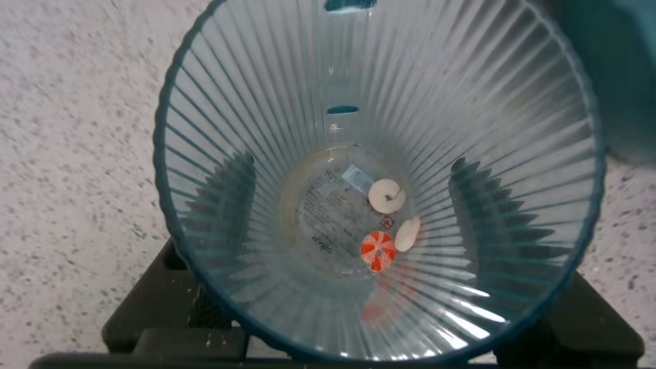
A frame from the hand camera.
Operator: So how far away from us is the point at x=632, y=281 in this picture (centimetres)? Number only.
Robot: 16.5
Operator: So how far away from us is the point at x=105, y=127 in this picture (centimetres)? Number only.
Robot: 21.2
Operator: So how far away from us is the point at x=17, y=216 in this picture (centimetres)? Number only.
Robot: 20.6
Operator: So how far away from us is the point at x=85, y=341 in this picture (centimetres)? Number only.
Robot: 18.6
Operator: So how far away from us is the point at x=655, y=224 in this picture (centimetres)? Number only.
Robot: 16.9
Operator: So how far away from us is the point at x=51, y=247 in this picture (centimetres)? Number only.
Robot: 19.9
